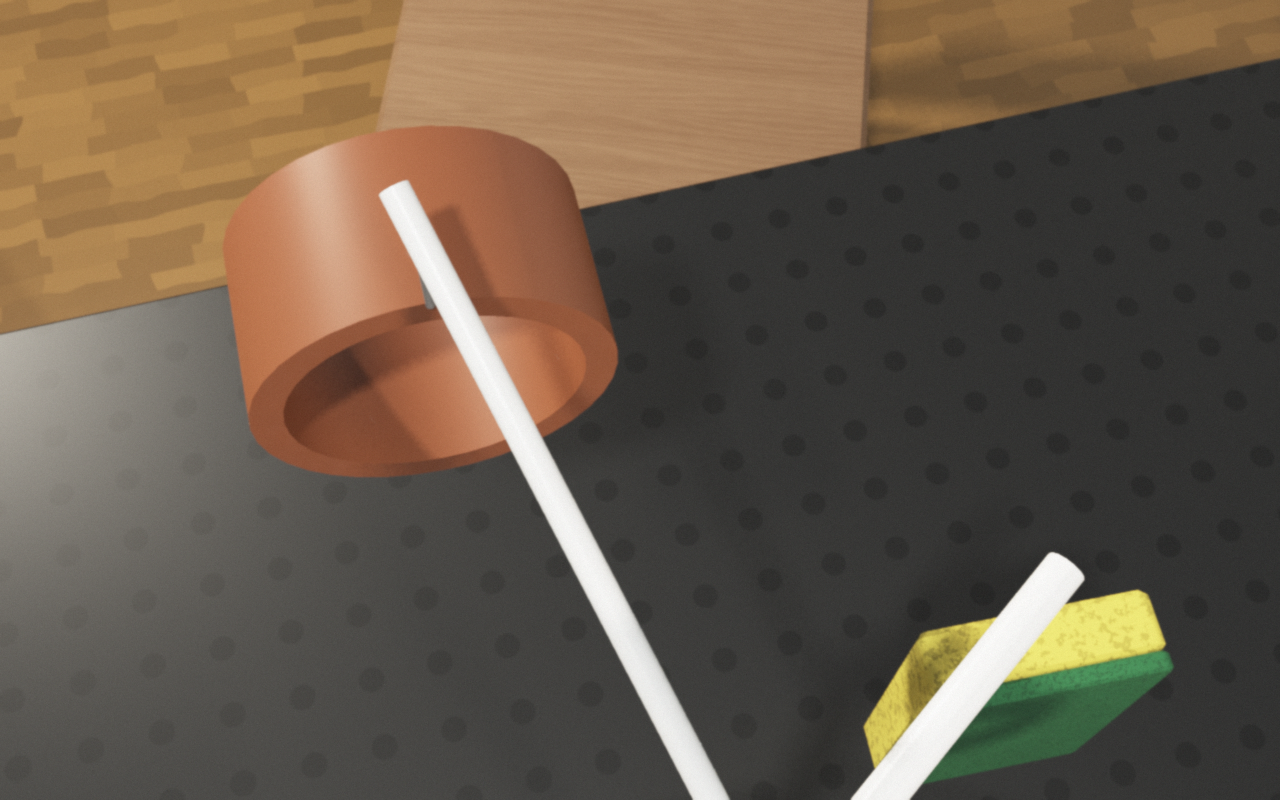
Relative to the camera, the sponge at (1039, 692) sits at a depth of 0.44 m.
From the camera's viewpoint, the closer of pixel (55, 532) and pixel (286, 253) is pixel (286, 253).
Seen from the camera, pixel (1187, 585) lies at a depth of 0.72 m.
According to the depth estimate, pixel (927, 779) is 0.53 m from the camera.
